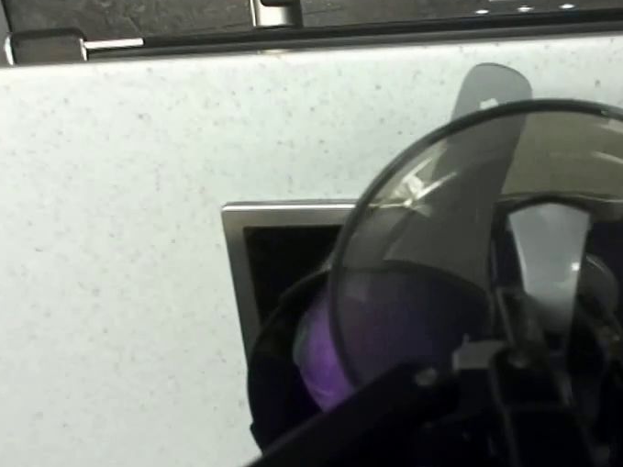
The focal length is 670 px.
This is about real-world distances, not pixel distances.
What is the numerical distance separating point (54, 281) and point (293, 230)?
138mm

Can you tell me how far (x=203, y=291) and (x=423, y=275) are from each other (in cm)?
19.8

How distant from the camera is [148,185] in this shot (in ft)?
1.12

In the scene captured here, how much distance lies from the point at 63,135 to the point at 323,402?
0.18m

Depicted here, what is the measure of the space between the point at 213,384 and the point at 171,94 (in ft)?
0.51

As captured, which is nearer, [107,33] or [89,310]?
[89,310]

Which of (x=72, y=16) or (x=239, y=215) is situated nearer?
(x=239, y=215)

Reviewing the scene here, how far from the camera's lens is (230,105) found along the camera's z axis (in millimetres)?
316

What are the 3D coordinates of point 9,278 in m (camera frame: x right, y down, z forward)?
(-0.156, 0.024, 0.384)

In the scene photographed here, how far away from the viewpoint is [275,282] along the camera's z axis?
336 millimetres

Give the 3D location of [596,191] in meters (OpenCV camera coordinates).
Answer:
(0.072, -0.011, 0.161)

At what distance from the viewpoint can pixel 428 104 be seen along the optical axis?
0.29 metres

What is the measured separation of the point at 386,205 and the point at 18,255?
262 mm

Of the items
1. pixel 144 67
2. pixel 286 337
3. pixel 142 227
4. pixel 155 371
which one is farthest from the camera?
pixel 155 371

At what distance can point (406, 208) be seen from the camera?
0.578 feet

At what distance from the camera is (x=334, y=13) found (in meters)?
1.15

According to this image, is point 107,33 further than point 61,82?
Yes

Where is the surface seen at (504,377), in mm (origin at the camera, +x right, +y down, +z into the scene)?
(35, 26, 118)

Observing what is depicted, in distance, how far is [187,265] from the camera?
352 mm

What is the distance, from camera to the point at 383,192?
0.583ft

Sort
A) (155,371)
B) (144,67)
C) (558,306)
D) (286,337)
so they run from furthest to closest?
1. (155,371)
2. (144,67)
3. (286,337)
4. (558,306)

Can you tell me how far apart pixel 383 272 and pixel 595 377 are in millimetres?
65

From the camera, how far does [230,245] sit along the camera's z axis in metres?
0.34
